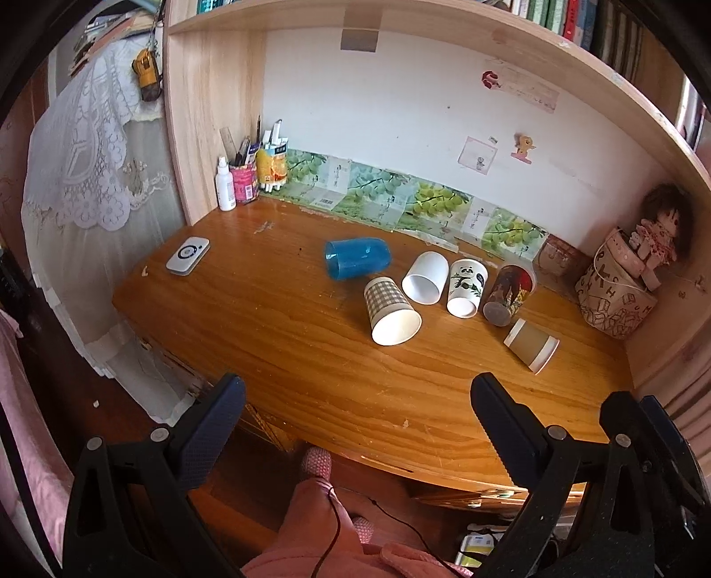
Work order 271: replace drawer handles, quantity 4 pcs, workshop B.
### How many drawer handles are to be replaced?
4 pcs

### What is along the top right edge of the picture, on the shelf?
A row of books is on the shelf there.

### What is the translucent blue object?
A plastic cup

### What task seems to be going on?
Someone seems to be using a two-armed gripper setup to handle or arrange cups on a desk.

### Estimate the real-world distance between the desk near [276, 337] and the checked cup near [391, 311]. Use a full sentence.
The distance from the desk near [276, 337] to the checked cup near [391, 311] is 16.6 cm.

